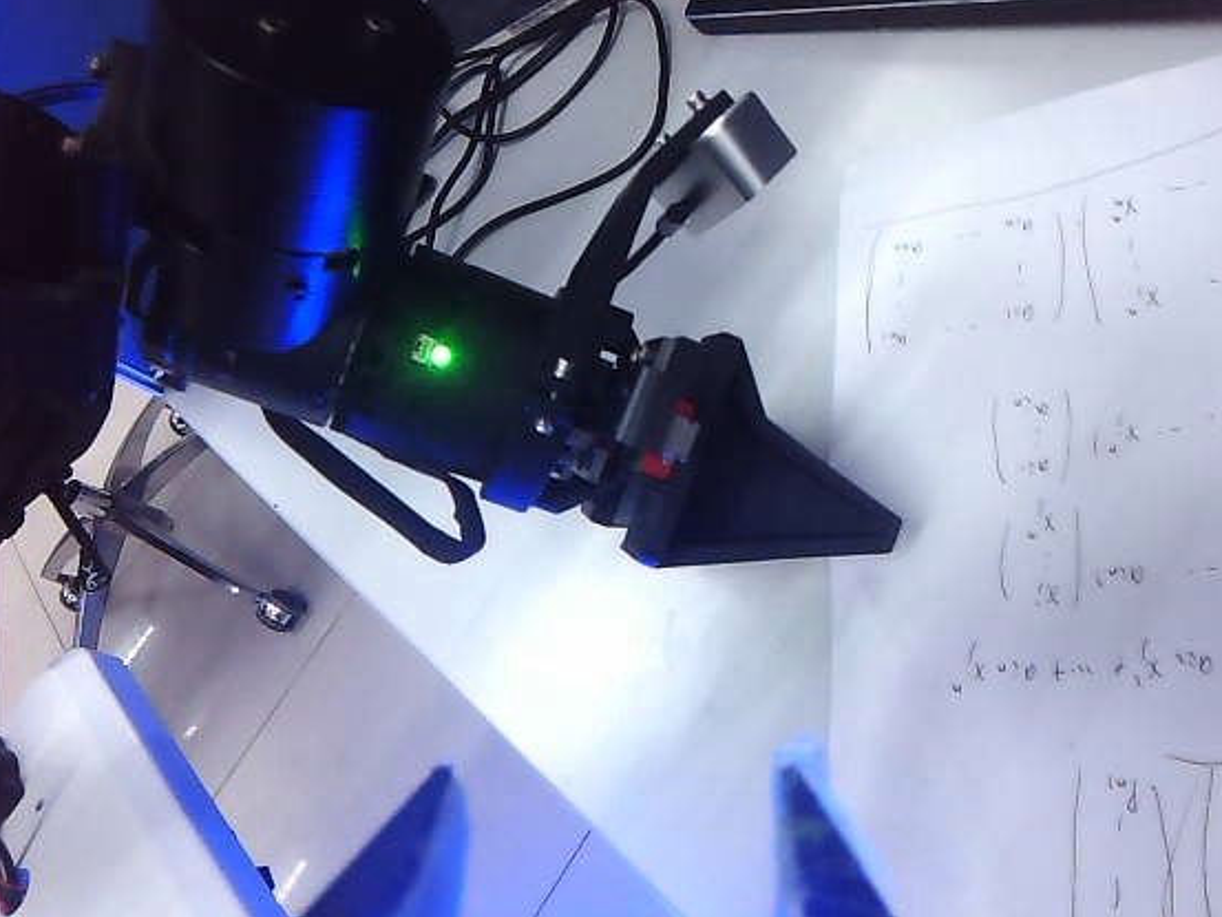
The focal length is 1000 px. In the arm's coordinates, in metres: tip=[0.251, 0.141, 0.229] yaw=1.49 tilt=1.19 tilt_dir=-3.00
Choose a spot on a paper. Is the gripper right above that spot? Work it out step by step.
Paper: at (1123, 317)
Where the gripper would land: below the picture
Gap right in the picture ≈ 0.041 m
Gap up in the picture ≈ 0.173 m
Picture right, in the arm's axes = (cos(yaw), sin(yaw)) = (cos(1.49), sin(1.49)) = (0.081, 0.997)
Picture up, in the arm's axes = (-sin(yaw), cos(yaw)) = (-0.997, 0.081)
Move = gap right * picture right + gap up * picture up = 0.041 * (0.081, 0.997) + 0.173 * (-0.997, 0.081) = (-0.169, 0.055) m
Goal = tip + move = (0.251, 0.141) + (-0.169, 0.055) = (0.082, 0.196) m
Distance to move = sqrt((-0.169)^2 + 0.055^2) = 0.178 m
Lined up (within 0.02 m)? 0.178 >= 0.02, so no
